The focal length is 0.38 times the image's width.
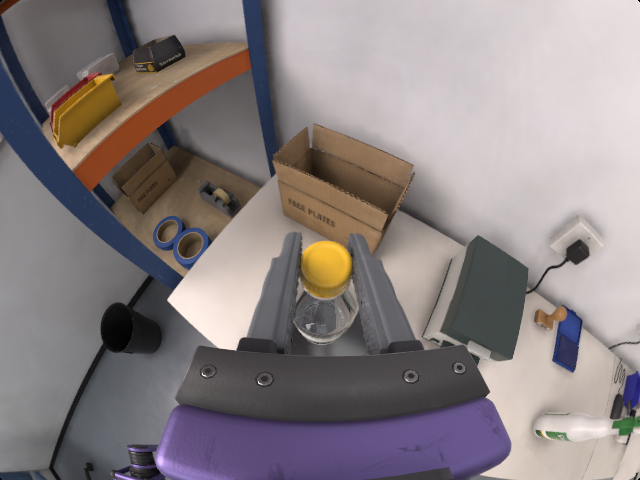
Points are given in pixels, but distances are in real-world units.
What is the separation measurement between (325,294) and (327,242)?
0.100 feet

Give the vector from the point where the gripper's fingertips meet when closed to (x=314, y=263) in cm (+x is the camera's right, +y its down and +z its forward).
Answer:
(-0.7, 1.1, -3.3)

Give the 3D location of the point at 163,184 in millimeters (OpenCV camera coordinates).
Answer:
(-560, -199, 718)

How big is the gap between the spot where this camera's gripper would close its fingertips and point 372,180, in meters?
0.27

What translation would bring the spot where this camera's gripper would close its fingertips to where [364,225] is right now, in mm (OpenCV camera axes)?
(62, -24, 179)

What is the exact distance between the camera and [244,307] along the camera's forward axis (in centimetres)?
38.2

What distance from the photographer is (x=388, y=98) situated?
0.32 m

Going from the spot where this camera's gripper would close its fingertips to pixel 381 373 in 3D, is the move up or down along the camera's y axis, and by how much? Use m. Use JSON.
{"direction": "down", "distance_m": 0.031}

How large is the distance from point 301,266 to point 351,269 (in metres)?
0.03

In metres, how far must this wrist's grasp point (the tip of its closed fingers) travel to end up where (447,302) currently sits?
0.27

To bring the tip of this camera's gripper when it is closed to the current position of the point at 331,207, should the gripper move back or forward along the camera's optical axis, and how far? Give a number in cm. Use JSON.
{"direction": "forward", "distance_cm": 19.1}

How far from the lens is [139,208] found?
664 millimetres

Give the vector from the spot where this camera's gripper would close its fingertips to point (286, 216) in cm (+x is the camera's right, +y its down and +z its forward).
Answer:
(-6.9, -4.9, 30.0)

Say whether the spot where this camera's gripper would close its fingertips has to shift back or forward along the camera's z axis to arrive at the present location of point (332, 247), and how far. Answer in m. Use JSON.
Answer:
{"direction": "back", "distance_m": 0.028}

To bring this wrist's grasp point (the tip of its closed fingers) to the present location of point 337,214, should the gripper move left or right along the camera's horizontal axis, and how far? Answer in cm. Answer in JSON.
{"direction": "right", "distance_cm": 2.3}

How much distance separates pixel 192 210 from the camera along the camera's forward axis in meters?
0.70

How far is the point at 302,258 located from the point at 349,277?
0.03 metres

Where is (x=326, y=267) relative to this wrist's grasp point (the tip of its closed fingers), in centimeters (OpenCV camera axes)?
(0.0, 1.3, -3.5)

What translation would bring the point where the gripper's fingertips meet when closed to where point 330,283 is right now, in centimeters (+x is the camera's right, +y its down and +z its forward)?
(0.2, 2.1, -3.9)

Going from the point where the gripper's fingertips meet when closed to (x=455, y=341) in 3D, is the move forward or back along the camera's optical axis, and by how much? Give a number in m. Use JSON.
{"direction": "forward", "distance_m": 0.124}
